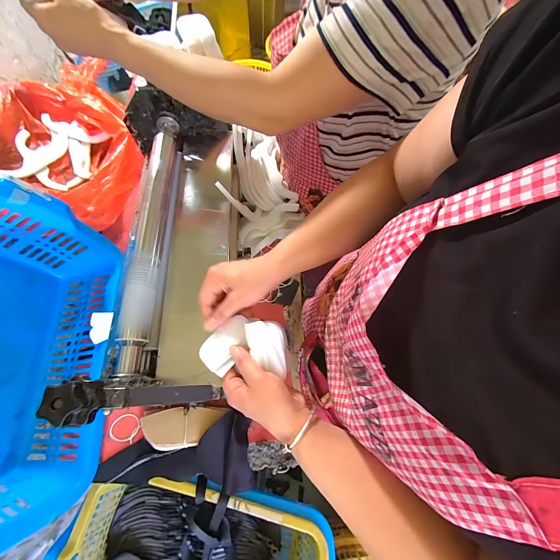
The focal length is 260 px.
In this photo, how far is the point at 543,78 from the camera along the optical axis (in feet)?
0.477

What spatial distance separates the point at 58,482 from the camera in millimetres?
455

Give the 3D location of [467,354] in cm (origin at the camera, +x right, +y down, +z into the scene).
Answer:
(11.9, 4.7, 16.5)

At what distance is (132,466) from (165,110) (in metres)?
0.672

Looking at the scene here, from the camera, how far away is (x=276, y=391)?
0.296 metres

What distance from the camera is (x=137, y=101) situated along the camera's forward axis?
47.5 centimetres

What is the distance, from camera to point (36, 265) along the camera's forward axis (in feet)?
1.921

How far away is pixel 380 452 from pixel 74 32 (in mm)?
559

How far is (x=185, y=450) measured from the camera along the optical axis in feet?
1.620

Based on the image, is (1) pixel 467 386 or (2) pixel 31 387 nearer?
(1) pixel 467 386

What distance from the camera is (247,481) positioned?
1.644ft

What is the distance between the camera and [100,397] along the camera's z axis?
0.873 ft

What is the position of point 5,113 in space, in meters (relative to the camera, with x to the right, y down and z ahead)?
(-0.657, -0.399, 0.625)

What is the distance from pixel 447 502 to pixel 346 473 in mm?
113

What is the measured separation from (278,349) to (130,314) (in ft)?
0.704

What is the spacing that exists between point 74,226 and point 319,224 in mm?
506

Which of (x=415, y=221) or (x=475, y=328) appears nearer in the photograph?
(x=475, y=328)

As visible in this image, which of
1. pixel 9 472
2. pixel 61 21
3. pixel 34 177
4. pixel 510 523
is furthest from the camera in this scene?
pixel 34 177

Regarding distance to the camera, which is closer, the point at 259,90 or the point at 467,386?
the point at 467,386

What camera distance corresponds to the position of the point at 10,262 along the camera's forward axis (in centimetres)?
55.1

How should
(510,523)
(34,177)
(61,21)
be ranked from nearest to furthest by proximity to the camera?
(510,523), (61,21), (34,177)

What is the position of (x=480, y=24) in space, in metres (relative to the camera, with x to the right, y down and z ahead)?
(0.217, -0.277, 0.282)

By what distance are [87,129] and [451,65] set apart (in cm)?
82.7
